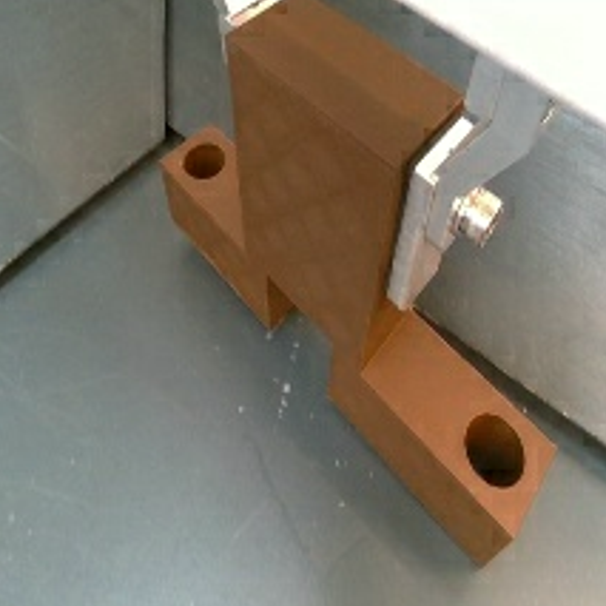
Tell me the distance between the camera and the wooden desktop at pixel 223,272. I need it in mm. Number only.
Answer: not in view
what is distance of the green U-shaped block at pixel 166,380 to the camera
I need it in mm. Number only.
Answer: no green U-shaped block visible
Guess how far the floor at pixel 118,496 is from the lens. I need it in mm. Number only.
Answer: 169
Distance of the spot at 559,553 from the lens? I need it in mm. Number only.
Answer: 160
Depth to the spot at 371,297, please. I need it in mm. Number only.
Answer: 139
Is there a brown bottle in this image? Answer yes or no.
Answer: no
